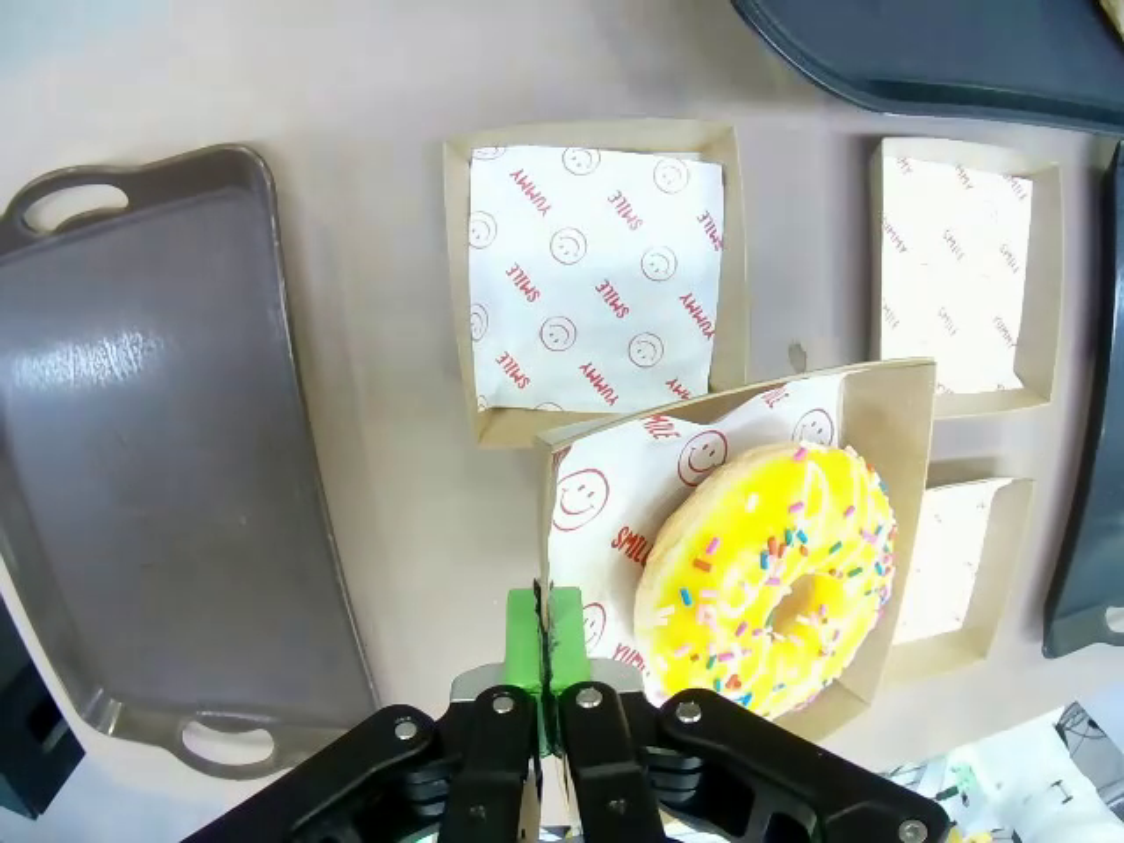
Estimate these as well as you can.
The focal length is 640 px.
[request] To reach the yellow donut, which way would the cardboard box seen at [501, 429] need to slide across the image, right or left?
[A] right
[B] left
[reply] A
[request] Which direction in the image, down or up, should the cardboard box seen at [501, 429] be moved toward the white paper seen at [594, 244]?
[A] down
[B] up
[reply] B
[request] Is the white paper seen at [594, 244] too broad to fit between fingers with a 22 centimetres opening?
[A] Yes
[B] No
[reply] B
[request] Pick the white paper seen at [594, 244] as your reference: is the yellow donut to the left or to the right in the frame?
[A] left
[B] right
[reply] B
[request] Which way does the yellow donut have to go in the picture to reach the white paper seen at [594, 244]? Up or down?
[A] down
[B] up
[reply] B
[request] camera-relative depth of the cardboard box seen at [501, 429] versus the yellow donut: farther or closer?
[A] closer
[B] farther
[reply] B
[request] To get to the yellow donut, which way along the depth axis does the white paper seen at [594, 244] move, closer to the camera or farther from it?
[A] closer
[B] farther
[reply] A
